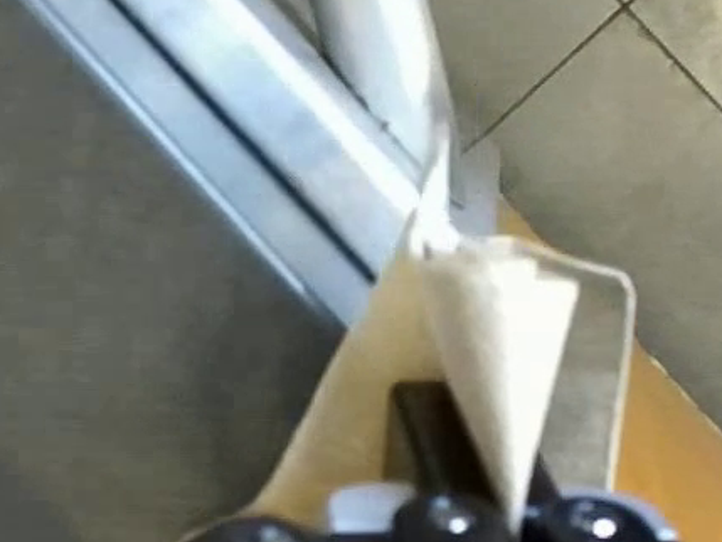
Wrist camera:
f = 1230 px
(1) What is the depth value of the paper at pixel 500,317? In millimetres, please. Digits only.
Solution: 148
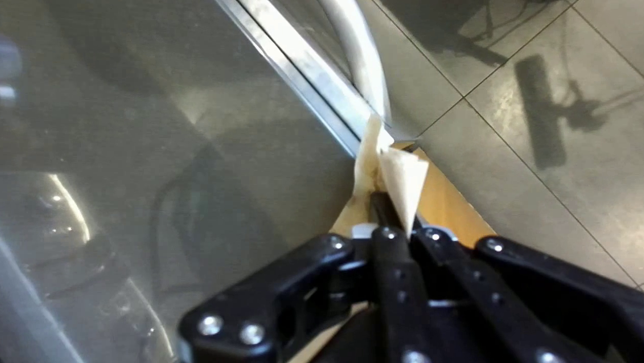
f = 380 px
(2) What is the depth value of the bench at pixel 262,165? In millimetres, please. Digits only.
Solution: 209
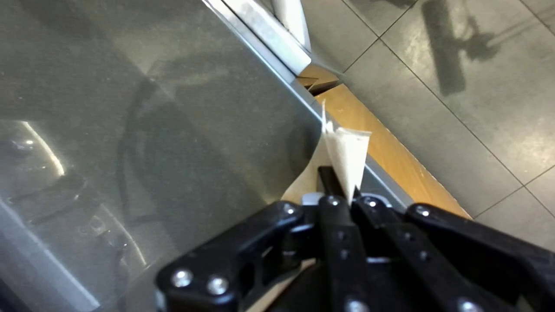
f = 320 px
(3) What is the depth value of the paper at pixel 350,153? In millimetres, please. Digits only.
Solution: 146
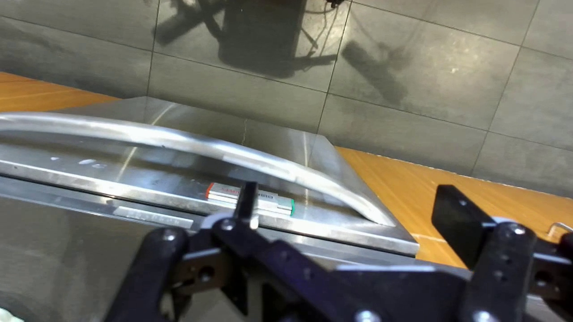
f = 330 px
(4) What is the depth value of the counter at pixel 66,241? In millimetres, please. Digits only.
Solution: 324
